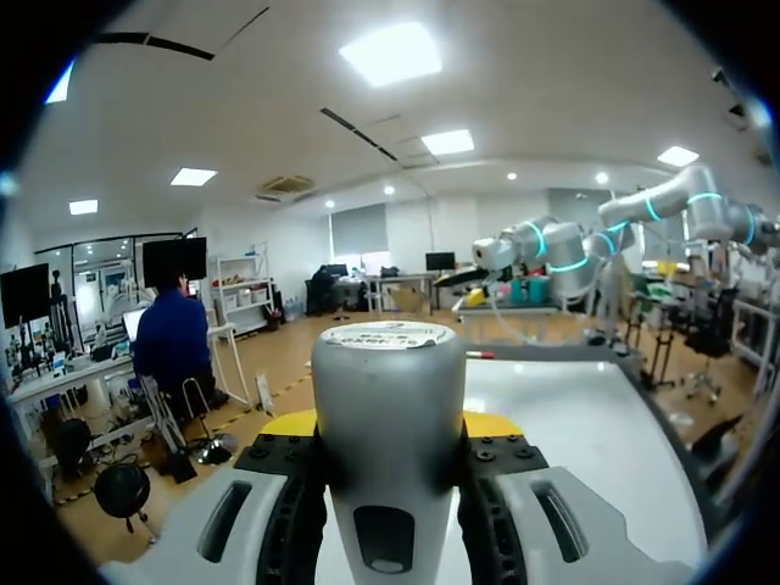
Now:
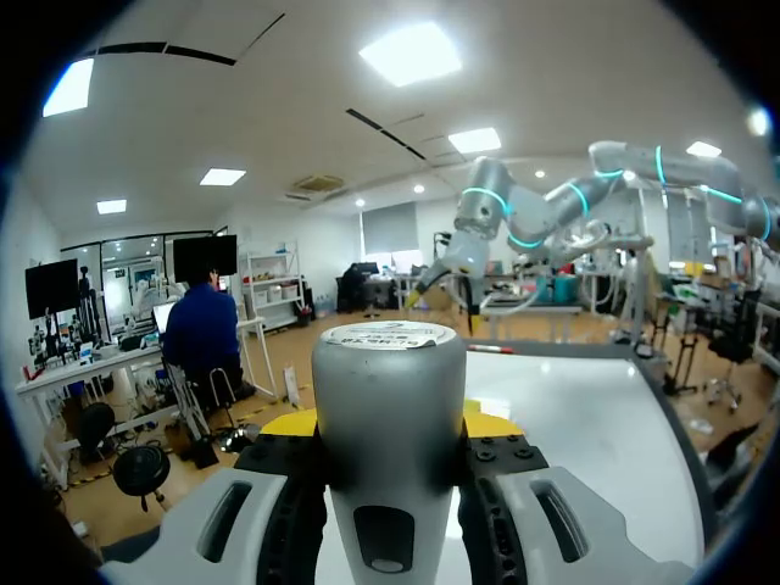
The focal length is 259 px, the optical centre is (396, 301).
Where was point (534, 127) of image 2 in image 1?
[509, 130]
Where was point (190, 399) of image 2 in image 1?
[164, 409]
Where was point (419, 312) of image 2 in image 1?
[390, 314]
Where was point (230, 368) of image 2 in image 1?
[203, 378]
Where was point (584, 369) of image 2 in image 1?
[568, 372]
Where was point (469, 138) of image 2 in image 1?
[443, 140]
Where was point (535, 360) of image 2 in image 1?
[518, 363]
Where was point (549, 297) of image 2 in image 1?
[523, 299]
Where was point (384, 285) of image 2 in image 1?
[354, 288]
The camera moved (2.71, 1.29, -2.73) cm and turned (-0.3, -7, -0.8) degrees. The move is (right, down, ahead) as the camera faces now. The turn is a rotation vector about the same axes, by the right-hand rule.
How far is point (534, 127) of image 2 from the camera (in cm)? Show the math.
Match in image 1: (509, 130)
Lens distortion: too large to triangulate
Depth by eye ≈ 225.2 cm
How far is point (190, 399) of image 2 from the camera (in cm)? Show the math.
Match in image 1: (164, 409)
Lens distortion: too large to triangulate
Depth by eye ≈ 128.9 cm
